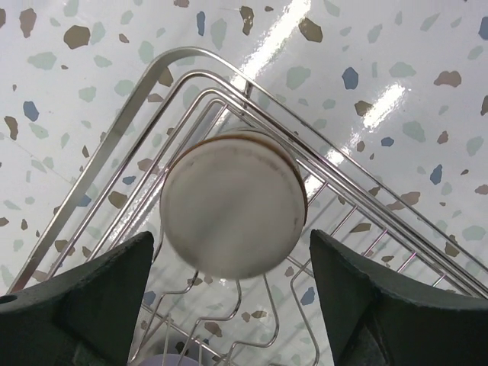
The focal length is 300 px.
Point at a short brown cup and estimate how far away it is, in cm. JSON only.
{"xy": [232, 202], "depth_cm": 12.9}
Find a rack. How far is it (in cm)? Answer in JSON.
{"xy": [114, 137], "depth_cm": 13.0}
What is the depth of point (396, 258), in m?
0.25
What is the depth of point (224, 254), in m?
0.14
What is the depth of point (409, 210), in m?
0.24
